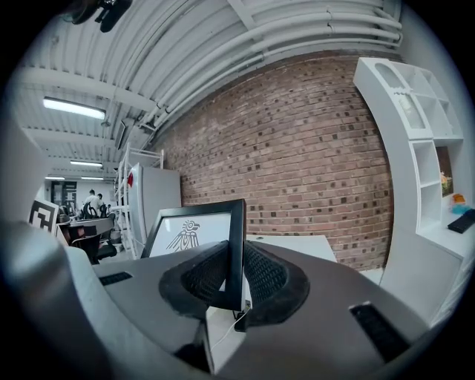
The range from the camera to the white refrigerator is 103.0 centimetres.
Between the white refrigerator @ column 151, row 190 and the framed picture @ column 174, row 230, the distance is 124.0 centimetres.
